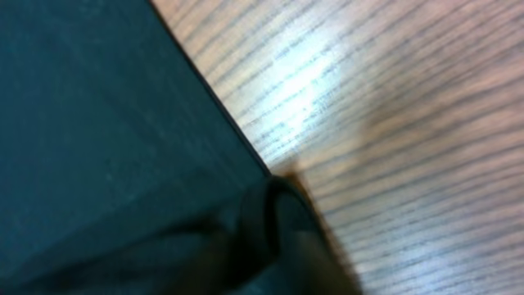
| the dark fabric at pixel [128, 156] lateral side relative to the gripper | left |
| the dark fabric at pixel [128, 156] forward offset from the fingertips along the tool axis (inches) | 3 |
